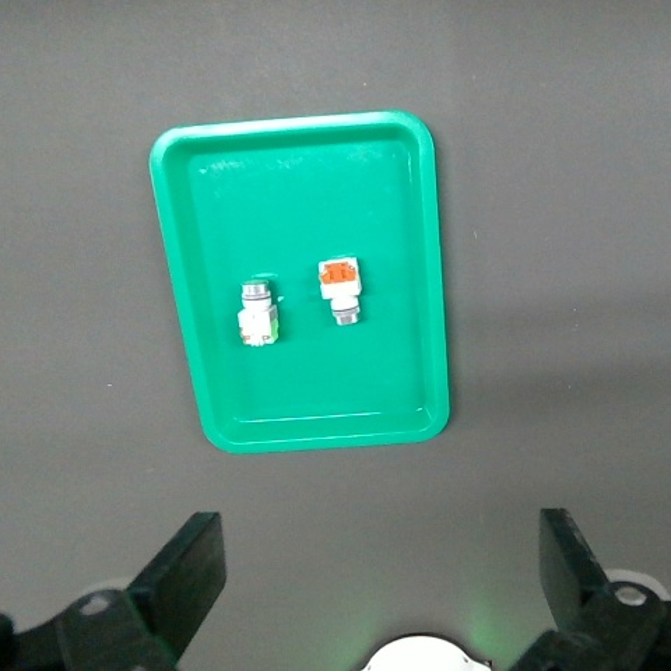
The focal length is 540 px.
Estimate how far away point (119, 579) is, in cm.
66.0
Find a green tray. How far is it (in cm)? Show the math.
Pixel: (260, 199)
Endpoints: (289, 120), (314, 447)
Size in pixels = sqrt((314 - 289)**2 + (447 - 120)**2) = 328 px
Actual size ~ 32.8 cm
Distance from the camera = focal length * actual size / size in pixels = 540 * 32.8 / 328 = 54.0 cm
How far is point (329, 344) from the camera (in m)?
0.576
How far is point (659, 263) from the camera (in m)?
0.555
